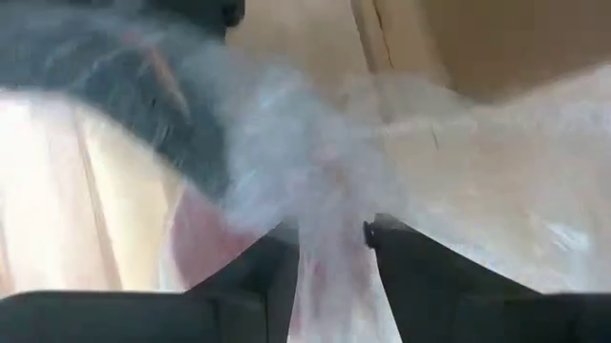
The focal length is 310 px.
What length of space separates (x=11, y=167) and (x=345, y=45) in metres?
0.275

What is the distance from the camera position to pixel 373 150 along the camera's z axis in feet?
0.781

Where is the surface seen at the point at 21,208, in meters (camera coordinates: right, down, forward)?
(-0.221, 0.027, 0.238)

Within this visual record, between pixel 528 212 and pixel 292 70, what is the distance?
0.713 feet

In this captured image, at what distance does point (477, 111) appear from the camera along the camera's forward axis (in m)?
0.241

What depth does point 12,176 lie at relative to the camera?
9.34 inches

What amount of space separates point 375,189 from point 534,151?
0.131m

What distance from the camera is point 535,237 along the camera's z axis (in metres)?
0.244

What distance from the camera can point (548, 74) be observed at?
0.242 metres

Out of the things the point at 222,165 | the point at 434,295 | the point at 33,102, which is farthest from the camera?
the point at 33,102

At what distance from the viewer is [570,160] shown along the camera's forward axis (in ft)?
0.798

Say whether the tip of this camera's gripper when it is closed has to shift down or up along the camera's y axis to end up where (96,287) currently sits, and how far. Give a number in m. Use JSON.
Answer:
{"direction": "down", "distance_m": 0.071}

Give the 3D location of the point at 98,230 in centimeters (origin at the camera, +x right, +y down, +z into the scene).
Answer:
(-16.1, 4.5, 23.9)

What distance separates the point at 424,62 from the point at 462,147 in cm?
7.3

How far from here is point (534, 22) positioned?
0.795 feet

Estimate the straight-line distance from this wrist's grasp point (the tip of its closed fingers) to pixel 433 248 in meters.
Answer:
0.038

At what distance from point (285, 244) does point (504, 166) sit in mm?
231

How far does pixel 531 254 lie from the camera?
24.4 cm

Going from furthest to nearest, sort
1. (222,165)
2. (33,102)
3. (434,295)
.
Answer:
1. (33,102)
2. (222,165)
3. (434,295)

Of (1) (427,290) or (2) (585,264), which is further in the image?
(2) (585,264)

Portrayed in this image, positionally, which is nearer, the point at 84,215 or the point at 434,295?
the point at 434,295

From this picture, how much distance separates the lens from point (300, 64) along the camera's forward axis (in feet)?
0.785

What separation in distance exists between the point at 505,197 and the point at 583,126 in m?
0.085

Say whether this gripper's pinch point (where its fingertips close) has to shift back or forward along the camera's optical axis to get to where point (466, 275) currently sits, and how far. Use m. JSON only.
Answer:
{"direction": "back", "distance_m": 0.046}

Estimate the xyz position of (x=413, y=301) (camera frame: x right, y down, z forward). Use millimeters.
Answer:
(26, 32, 76)

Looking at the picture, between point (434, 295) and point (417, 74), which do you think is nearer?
point (434, 295)

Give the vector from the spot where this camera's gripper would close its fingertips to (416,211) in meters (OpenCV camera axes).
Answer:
(0.076, 0.012, 0.131)
